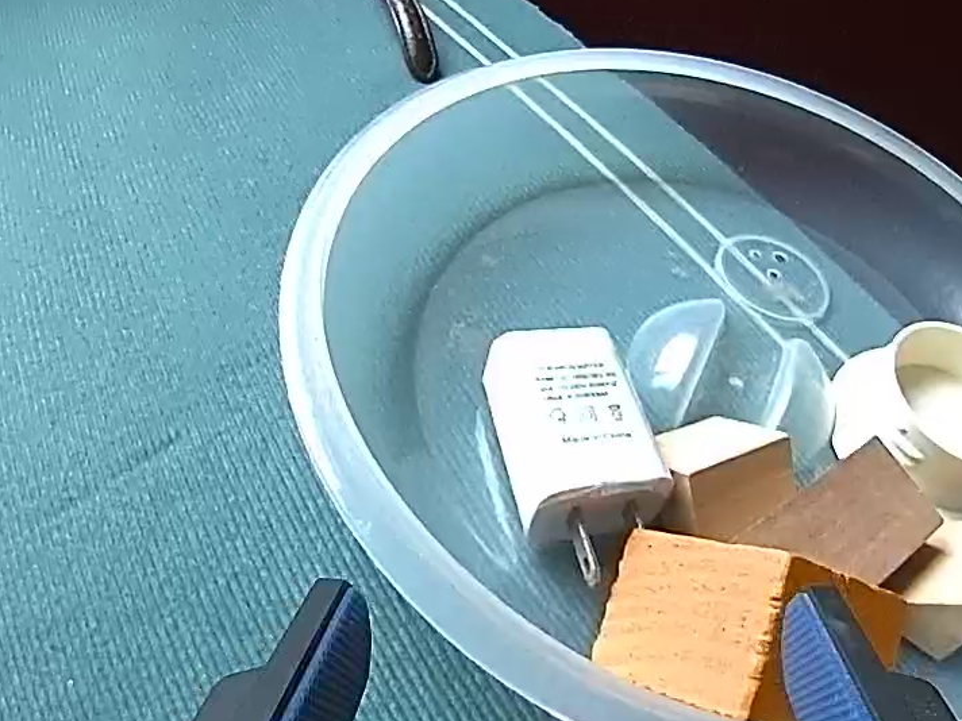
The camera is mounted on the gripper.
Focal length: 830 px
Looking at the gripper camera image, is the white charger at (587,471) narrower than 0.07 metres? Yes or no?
Yes
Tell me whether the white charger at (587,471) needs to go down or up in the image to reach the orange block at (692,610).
down
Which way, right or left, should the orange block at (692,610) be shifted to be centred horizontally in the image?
left
